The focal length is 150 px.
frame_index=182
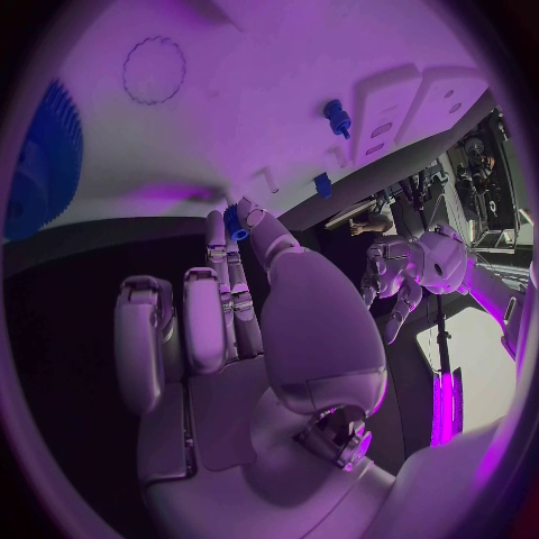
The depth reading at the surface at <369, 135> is 4 inches.
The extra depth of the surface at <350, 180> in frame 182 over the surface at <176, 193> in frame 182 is 6 inches.
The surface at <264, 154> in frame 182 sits 4 inches from the camera.
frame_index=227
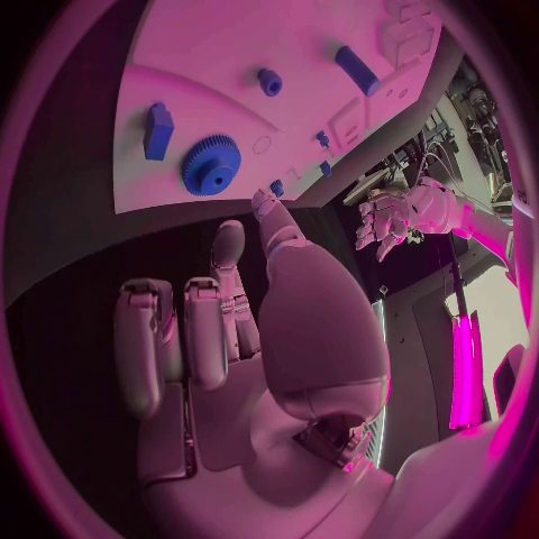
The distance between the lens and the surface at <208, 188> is 5 inches.
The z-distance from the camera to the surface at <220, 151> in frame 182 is 3 inches.
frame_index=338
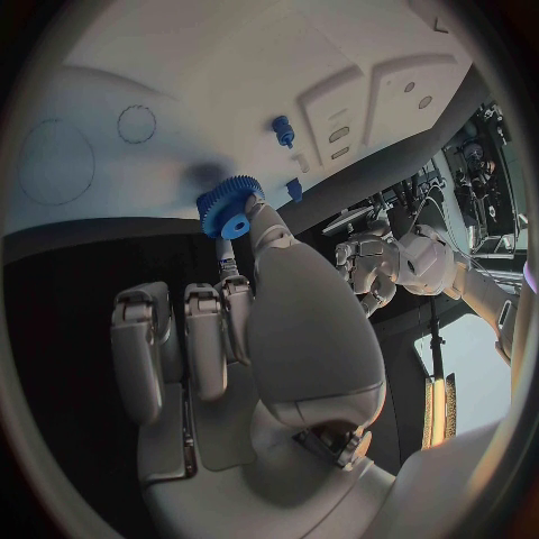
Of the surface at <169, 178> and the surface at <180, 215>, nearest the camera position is the surface at <169, 178>.
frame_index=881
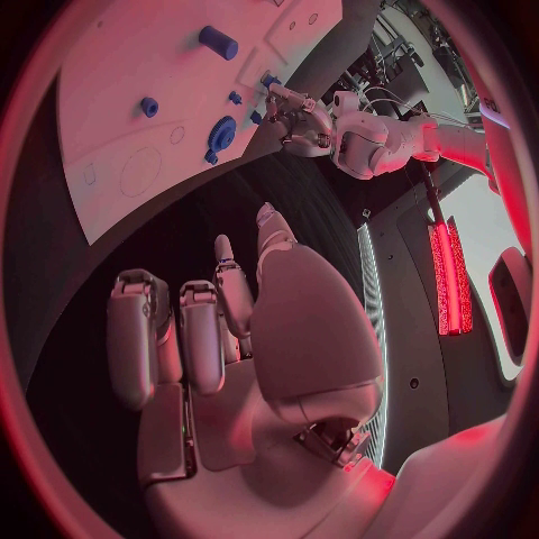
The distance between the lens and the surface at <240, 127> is 11 inches.
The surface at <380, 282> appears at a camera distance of 63 inches.
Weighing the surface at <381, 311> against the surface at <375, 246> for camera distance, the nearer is the surface at <381, 311>.
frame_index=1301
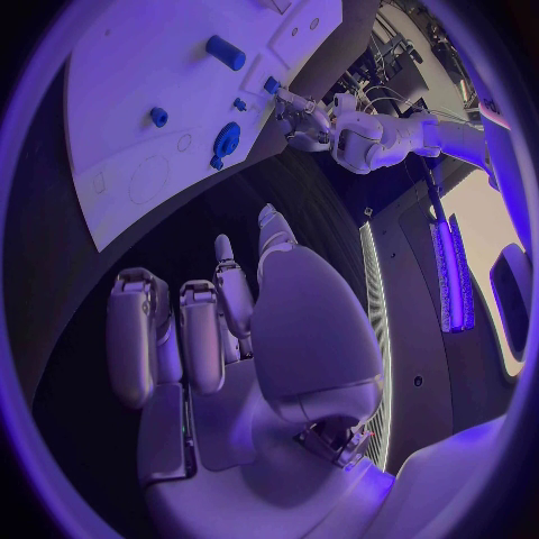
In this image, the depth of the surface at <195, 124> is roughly 6 inches.
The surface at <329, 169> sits 91 inches from the camera.
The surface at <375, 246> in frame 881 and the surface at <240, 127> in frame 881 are 100 inches apart.
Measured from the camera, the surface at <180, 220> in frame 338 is 7 inches away.
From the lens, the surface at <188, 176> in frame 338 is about 4 inches away.
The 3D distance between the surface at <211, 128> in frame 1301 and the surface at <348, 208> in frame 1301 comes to 112 inches.
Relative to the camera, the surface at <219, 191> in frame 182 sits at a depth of 5 inches.
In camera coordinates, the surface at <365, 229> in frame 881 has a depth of 95 inches.
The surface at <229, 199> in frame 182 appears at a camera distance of 5 inches.
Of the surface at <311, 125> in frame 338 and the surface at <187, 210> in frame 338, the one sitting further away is the surface at <187, 210> in frame 338.
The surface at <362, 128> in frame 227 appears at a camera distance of 8 inches.
